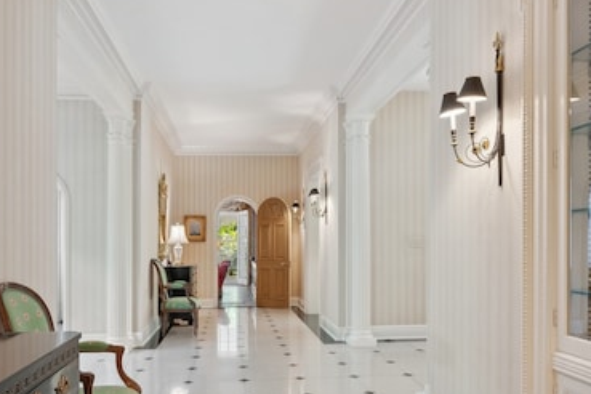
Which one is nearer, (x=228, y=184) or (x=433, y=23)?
(x=433, y=23)

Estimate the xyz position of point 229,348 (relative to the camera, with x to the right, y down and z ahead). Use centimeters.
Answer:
(-87, 204, 753)

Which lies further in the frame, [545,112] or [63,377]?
[545,112]

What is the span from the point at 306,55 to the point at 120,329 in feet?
13.7

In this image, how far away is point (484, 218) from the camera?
3.33m

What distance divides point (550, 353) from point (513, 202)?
0.81 meters

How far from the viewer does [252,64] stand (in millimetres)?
6988

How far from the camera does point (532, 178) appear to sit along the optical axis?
279 centimetres

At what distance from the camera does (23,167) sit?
3465mm

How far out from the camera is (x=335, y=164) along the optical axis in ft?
27.3

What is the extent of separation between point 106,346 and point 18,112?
1.46 metres

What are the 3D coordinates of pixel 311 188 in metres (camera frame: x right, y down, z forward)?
(0.32, -0.15, 10.70)

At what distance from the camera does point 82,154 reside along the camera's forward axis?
8276 millimetres

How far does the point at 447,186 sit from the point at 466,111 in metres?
0.59

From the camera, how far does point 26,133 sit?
11.6ft

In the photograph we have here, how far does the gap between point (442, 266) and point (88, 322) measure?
579 centimetres

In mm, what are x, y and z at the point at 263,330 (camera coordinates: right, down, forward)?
(-510, 2188, 9135)

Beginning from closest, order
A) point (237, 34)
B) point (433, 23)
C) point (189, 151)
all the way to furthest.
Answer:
1. point (433, 23)
2. point (237, 34)
3. point (189, 151)

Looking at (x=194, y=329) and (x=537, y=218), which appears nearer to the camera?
(x=537, y=218)

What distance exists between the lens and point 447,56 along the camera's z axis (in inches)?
161

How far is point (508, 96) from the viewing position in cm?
312

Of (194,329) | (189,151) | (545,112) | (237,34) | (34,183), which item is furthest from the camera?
(189,151)

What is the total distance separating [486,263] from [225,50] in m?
4.23
